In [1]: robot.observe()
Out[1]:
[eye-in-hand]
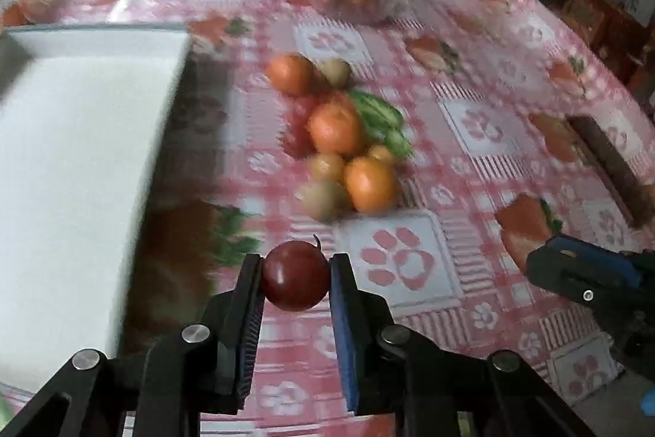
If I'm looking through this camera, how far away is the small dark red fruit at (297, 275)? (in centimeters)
The camera is 10.5cm from the small dark red fruit at (297, 275).

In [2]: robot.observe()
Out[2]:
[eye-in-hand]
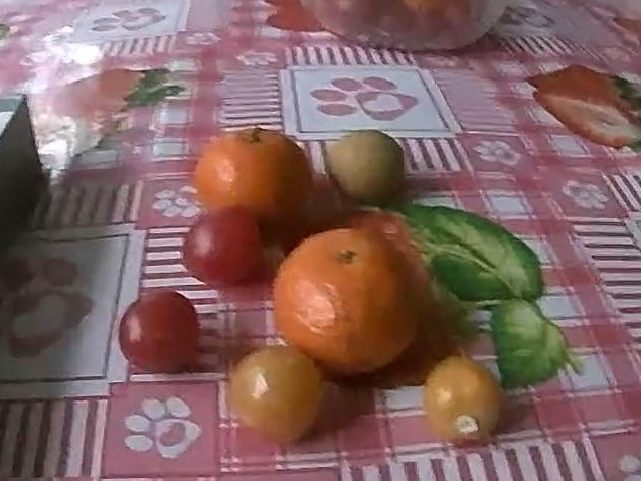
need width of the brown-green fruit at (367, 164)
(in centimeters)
2.7cm wide.

